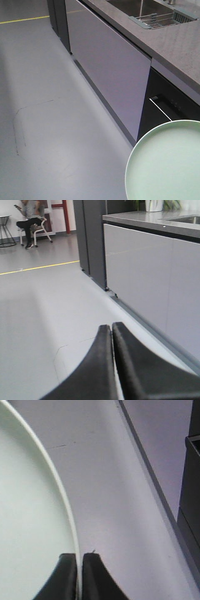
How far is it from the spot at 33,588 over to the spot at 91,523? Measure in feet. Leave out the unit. 3.8
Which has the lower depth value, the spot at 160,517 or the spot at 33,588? spot at 33,588
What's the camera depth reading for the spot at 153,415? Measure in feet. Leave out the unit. 3.7
